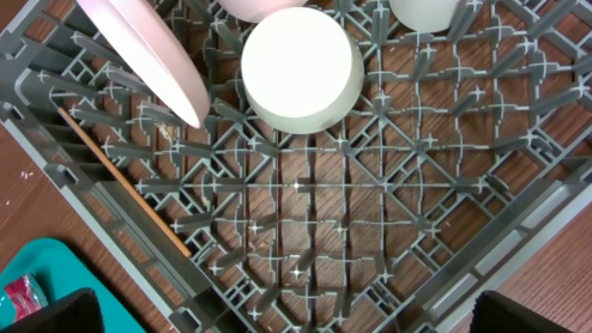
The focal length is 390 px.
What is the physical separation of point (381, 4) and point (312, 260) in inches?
10.77

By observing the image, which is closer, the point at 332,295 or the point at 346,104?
the point at 346,104

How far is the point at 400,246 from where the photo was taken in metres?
0.403

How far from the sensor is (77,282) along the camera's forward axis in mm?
466

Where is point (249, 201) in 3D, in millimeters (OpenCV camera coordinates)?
(-52, 39, 432)

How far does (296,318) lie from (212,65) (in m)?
0.292

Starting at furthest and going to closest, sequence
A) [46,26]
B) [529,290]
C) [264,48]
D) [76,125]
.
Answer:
[76,125], [46,26], [529,290], [264,48]

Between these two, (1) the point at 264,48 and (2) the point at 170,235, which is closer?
(1) the point at 264,48

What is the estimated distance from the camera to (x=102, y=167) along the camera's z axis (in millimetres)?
446

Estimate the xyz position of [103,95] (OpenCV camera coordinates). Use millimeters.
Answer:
(-231, -85, 459)

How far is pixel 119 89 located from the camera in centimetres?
44.6

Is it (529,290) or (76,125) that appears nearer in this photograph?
(529,290)

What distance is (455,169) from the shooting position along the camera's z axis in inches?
15.40

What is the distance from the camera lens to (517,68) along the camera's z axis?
39.0 centimetres

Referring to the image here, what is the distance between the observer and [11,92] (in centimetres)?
42.0

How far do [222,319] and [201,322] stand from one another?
41 mm

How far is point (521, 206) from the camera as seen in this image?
1.179ft

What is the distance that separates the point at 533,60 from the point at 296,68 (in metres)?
0.229

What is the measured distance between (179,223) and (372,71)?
0.828ft

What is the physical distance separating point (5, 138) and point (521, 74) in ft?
2.022

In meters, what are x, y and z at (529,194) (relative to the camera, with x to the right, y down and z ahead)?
(0.217, 0.026, 0.367)

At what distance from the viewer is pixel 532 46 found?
37.7cm

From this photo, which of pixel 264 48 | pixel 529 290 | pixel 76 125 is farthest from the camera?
pixel 76 125
